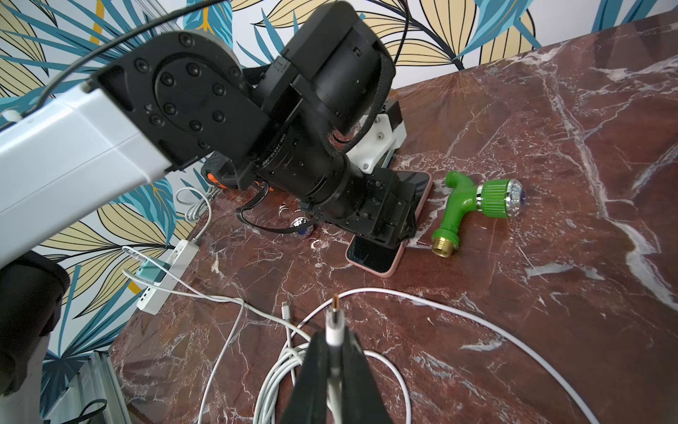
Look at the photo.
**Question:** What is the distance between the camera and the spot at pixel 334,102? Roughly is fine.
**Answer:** roughly 16 cm

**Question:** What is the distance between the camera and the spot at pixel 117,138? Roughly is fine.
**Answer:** roughly 13 cm

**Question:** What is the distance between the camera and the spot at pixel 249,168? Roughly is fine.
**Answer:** roughly 18 cm

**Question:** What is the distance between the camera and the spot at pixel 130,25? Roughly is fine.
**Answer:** roughly 60 cm

